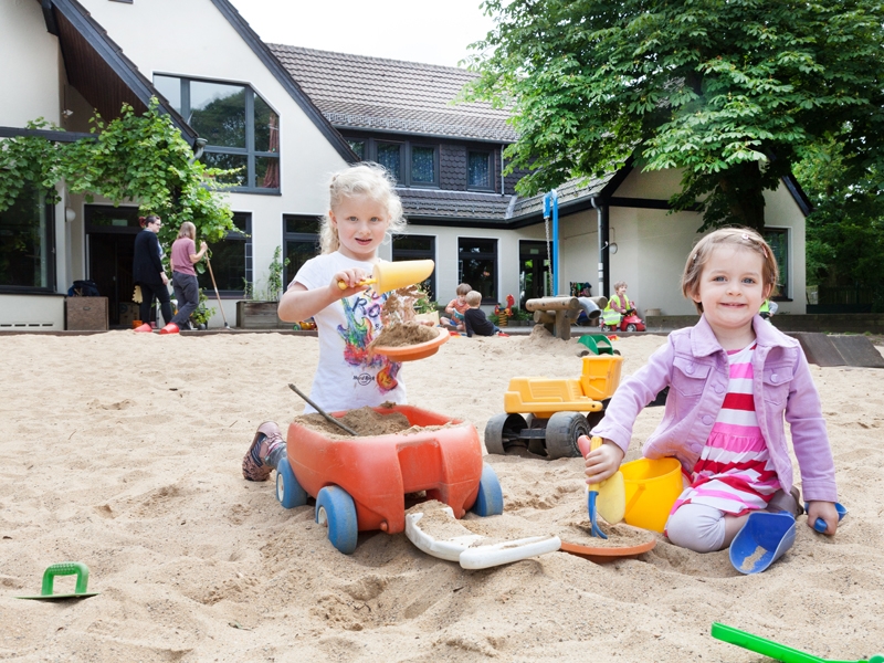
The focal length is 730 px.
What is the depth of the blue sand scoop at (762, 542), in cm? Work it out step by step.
Opposite edges: (731, 542), (793, 542)
Physical span ≈ 16.4 cm
Apparent span = 793 - 731 = 62 px
Depth = focal length × physical span / apparent span = 730 × 16.4 / 62 = 193.1 cm
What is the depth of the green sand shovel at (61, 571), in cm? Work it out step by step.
Opposite edges: (16, 598), (95, 592)
Physical span ≈ 19.2 cm
Apparent span = √((95 - 16)² + (598 - 592)²) = 79 px
Depth = focal length × physical span / apparent span = 730 × 19.2 / 79 = 177.4 cm
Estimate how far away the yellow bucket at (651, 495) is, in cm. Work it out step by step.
Opposite edges: (658, 458), (658, 532)
Physical span ≈ 22.5 cm
Apparent span = 532 - 458 = 74 px
Depth = focal length × physical span / apparent span = 730 × 22.5 / 74 = 222.0 cm
